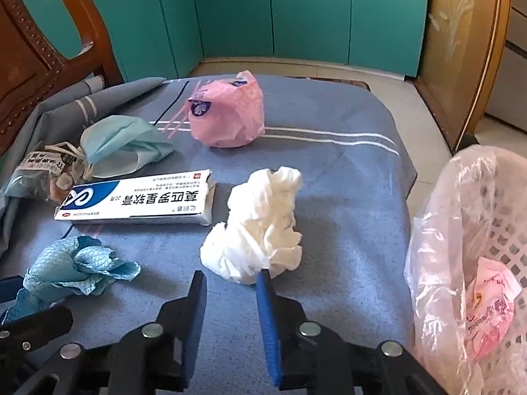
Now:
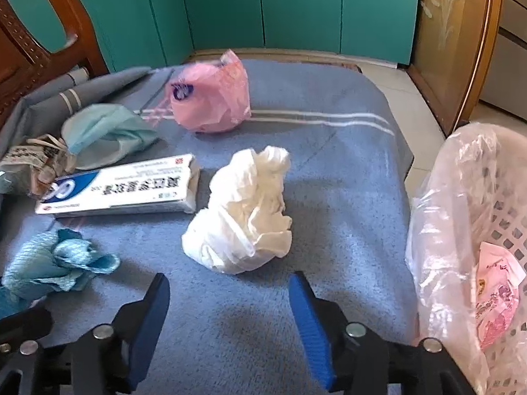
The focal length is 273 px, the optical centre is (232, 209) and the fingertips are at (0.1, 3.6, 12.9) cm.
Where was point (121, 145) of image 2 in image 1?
[139, 157]
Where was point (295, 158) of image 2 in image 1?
[305, 176]
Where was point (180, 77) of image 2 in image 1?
[197, 93]
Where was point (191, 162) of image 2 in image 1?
[208, 177]
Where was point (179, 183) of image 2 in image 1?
[197, 197]
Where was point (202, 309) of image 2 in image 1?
[217, 316]
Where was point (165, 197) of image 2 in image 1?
[184, 210]
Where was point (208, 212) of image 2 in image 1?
[227, 228]
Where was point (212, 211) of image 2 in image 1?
[231, 228]
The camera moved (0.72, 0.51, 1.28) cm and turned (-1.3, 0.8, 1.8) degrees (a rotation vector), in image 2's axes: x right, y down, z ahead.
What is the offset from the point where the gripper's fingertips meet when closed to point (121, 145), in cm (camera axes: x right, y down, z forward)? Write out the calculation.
Match in image 1: (139, 157)
Lens distortion: too large to triangulate
Estimated depth ≈ 21.3 cm
Right of the camera ≈ -9.3 cm
Down from the camera ≈ -5.4 cm
From the fingertips = (right, down, depth) - fingertips = (-9.3, -5.4, 21.3) - (0.1, 3.6, 12.9) = (-9.4, -9.0, 8.4) cm
Between the fingers? no
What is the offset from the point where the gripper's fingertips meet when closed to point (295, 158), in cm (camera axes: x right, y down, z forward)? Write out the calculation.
Match in image 1: (305, 176)
Lens distortion: small
Corrected for the turn = (305, 176) rotated by (1.3, -0.8, -1.8) degrees = (300, 168)
Parallax in y = 168 - 158 = 10 px
Pixels from centre = 168 - 209 = -41 px
Depth = (focal length * move down - pixels from centre * move ahead) / parallax = (273 * 0.51 - (-41) * 1.28) / 10 = (139.23 - (-52.48)) / 10 = 191.71 / 10 = 19.2 cm
Right of the camera ≈ 4.6 cm
Down from the camera ≈ -3.7 cm
From the fingertips = (right, down, depth) - fingertips = (4.6, -3.7, 19.2) - (0.1, 3.6, 12.9) = (4.5, -7.3, 6.3) cm
Between the fingers? no
